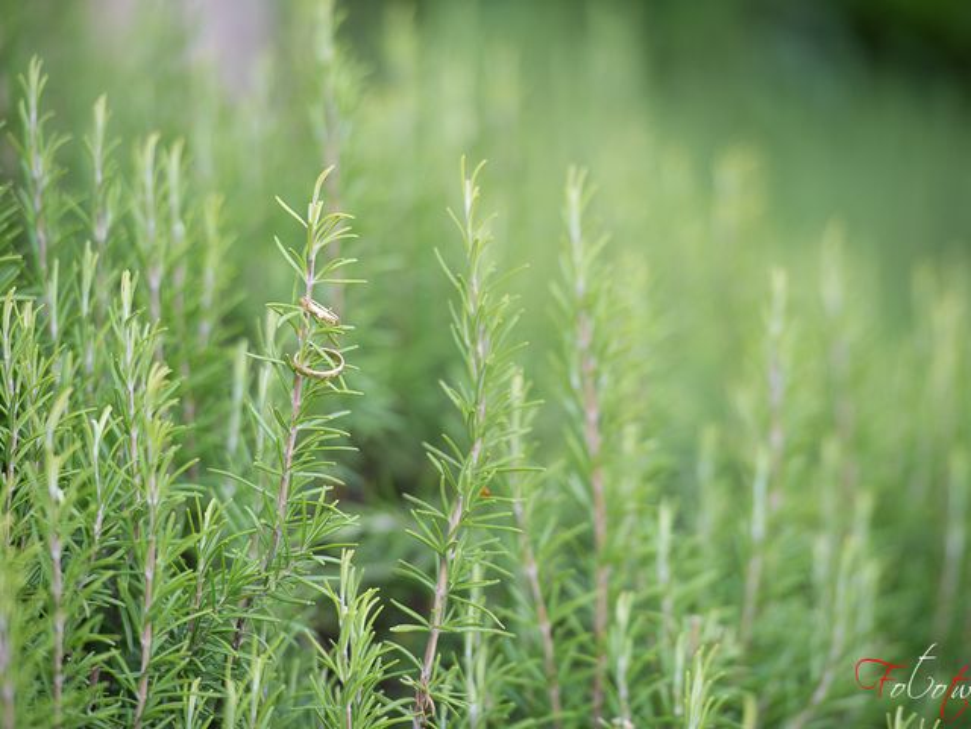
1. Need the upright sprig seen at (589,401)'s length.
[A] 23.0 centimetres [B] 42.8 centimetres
[A] 23.0 centimetres
